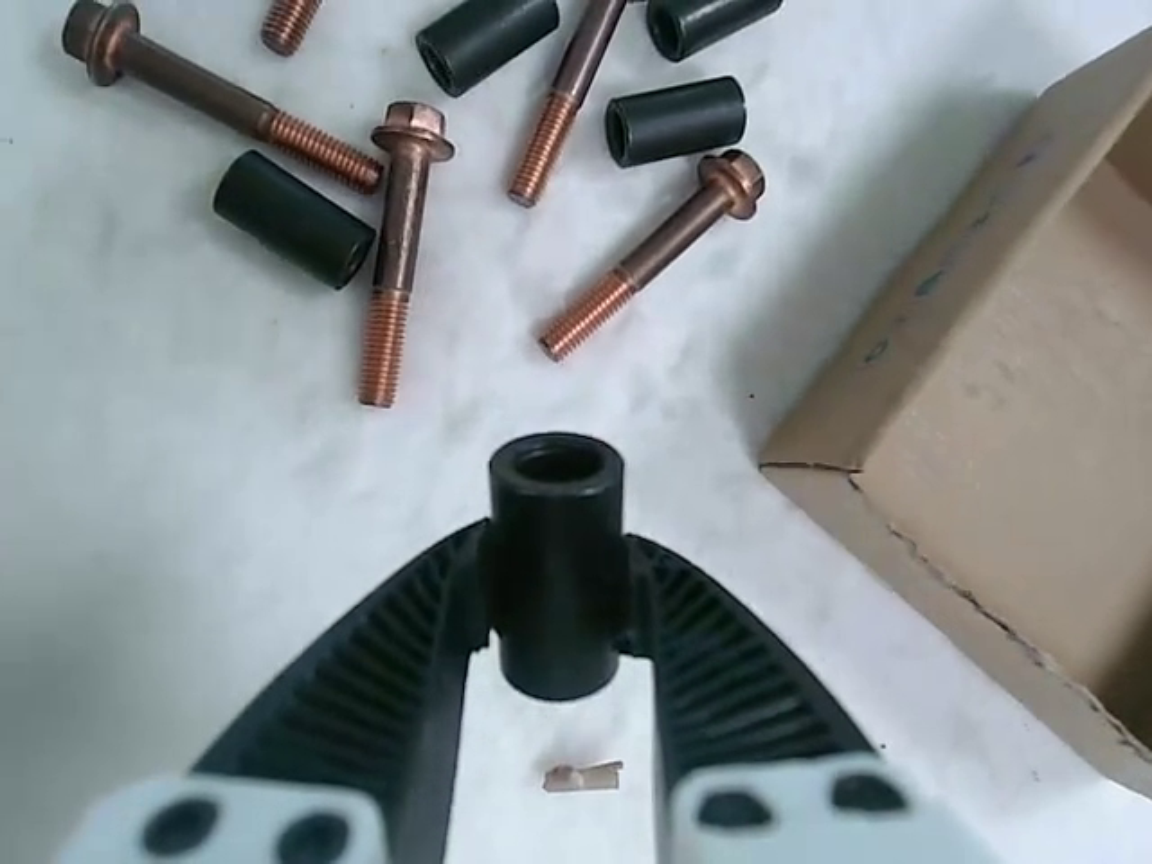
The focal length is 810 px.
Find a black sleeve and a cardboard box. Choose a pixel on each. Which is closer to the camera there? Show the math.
Black sleeve: pixel (555, 542), depth ≈ 11.8 cm
Cardboard box: pixel (1008, 360), depth ≈ 24.4 cm
Compare the depths: 11.8 < 24.4
Closer to the camera: black sleeve
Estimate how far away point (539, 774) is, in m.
0.219
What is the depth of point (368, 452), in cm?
21.0
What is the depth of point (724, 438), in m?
0.230
